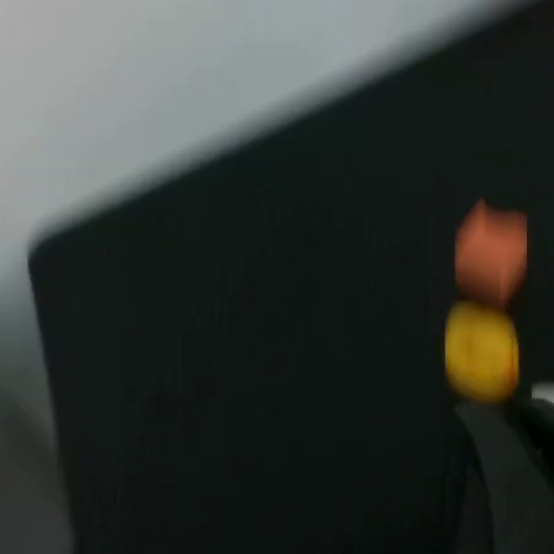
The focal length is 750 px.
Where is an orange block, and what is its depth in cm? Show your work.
Pixel: (491, 245)
Edges: (455, 242), (526, 264)
Size in the image = sqrt((526 - 455)^2 + (264 - 242)^2) = 74 px
Actual size ≈ 5.6 cm
Depth = focal length * actual size / size in the image = 750 * 5.6 / 74 = 56.8 cm
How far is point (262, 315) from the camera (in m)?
0.649
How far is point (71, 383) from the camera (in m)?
0.660
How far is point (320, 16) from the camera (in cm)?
74.1
